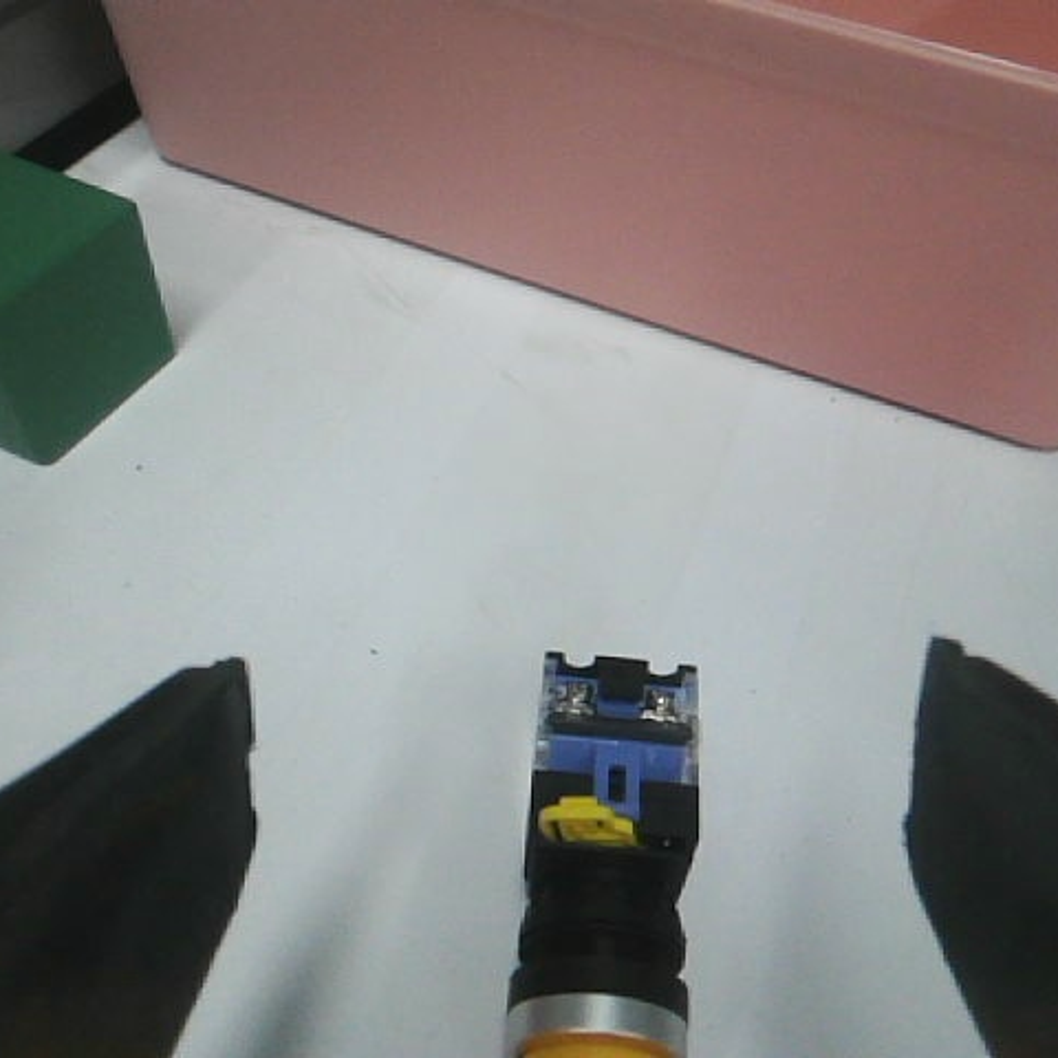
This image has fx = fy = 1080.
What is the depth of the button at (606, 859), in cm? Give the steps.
Real span ≈ 2.8 cm
Edge pixels: (526, 854), (691, 866)
Apparent span = √((691 - 526)² + (866 - 854)²) = 165 px
Distance = focal length × real span / apparent span = 1080 × 2.8 / 165 = 18.3 cm
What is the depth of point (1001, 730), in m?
0.10
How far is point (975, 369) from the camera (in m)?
0.28
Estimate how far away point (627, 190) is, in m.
0.28
